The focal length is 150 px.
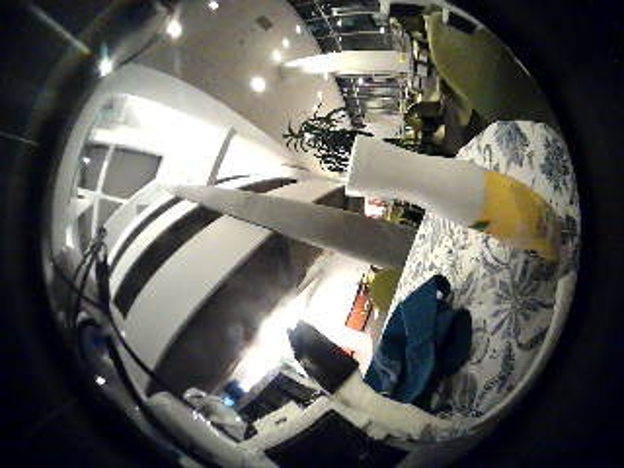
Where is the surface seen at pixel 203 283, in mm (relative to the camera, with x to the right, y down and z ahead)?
(-1380, 684, 1592)

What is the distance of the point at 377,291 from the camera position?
1.321m

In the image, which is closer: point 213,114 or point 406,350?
point 406,350

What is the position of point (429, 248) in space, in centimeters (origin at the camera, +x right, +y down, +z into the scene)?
(42.9, 6.5, 44.7)

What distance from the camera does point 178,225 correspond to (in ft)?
8.950

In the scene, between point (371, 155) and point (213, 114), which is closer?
point (371, 155)

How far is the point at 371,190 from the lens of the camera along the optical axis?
97 millimetres

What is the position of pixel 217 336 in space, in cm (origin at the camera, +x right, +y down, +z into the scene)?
(-140.9, 159.3, 169.1)

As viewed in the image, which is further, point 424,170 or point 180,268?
point 180,268

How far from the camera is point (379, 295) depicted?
1295mm

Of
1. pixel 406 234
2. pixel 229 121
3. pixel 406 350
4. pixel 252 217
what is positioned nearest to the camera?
pixel 406 350

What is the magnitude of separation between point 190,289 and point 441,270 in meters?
2.368

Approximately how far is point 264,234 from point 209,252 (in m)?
0.909

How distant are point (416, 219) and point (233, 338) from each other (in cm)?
431.4

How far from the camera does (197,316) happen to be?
1372 millimetres

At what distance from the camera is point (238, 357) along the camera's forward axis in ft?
7.363

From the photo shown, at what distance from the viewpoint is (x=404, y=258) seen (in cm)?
154.0

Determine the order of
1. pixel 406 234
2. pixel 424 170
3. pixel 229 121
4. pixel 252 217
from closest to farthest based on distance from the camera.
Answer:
pixel 424 170, pixel 406 234, pixel 252 217, pixel 229 121

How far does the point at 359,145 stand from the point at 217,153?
4.718 m

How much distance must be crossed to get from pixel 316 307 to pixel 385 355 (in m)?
5.805

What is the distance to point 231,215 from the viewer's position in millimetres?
2735

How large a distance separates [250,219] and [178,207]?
2709mm

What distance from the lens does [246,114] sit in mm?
2623
